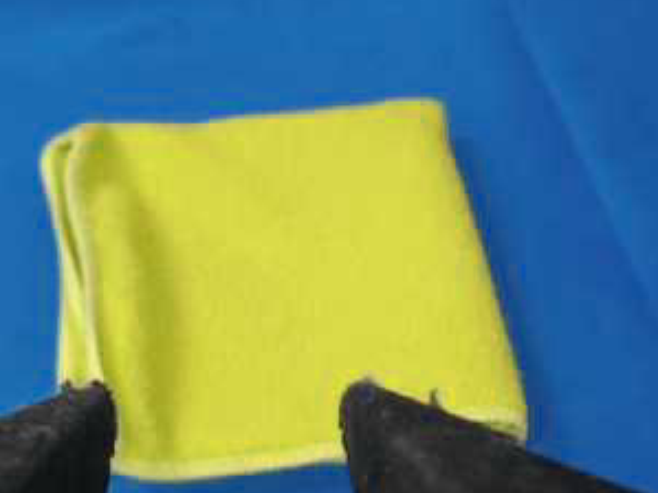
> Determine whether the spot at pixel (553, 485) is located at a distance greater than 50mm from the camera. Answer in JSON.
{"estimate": true}
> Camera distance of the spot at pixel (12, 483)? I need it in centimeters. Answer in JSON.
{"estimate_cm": 10.9}
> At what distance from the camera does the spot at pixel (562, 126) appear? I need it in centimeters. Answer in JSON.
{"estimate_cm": 54.9}
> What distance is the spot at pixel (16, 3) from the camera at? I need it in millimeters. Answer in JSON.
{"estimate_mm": 598}
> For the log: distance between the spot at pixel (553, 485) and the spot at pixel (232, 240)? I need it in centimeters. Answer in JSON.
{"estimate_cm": 37.7}
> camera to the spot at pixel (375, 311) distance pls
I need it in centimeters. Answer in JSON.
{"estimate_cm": 46.4}
